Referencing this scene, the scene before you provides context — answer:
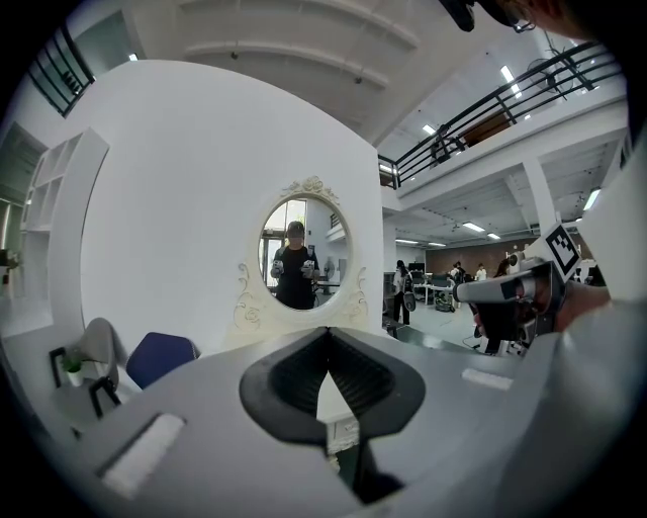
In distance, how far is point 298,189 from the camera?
67.6cm

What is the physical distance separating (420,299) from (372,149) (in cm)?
620.1

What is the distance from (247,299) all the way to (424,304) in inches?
249.54

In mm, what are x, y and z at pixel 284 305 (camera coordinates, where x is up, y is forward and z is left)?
(-217, 652, 181)

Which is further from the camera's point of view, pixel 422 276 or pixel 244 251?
pixel 422 276

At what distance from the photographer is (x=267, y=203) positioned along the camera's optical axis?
25.06 inches

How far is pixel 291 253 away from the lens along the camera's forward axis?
0.693m

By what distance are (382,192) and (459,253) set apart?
5115mm

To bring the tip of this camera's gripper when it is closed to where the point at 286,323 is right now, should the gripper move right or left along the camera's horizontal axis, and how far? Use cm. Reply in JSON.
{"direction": "left", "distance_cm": 18.0}

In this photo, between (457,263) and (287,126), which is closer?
(287,126)

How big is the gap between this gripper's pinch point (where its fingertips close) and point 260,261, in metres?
0.592

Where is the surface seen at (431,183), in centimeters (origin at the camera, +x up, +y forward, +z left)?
(121.0, 208.0, -175.5)

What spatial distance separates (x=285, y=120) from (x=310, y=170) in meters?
0.375

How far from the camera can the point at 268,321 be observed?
0.613m

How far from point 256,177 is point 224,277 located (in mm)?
473

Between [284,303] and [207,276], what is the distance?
356 millimetres

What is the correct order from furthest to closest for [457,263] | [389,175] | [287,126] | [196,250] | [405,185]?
[457,263]
[389,175]
[405,185]
[287,126]
[196,250]

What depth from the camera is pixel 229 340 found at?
0.547 metres

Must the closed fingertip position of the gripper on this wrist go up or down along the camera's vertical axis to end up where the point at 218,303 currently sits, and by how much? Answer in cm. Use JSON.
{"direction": "down", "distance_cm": 14.6}

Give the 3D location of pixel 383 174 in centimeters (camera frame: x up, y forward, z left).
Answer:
(185.3, 306.4, -131.9)

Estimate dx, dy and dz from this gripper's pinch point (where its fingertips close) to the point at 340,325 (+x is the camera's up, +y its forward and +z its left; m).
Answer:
(-0.288, 0.605, -0.067)

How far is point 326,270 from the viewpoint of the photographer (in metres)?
0.741

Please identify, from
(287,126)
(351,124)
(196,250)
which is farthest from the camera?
(351,124)

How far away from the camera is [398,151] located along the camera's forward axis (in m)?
3.893

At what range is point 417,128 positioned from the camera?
3253mm

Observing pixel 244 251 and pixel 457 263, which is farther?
pixel 457 263

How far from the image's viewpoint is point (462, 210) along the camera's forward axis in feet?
9.540
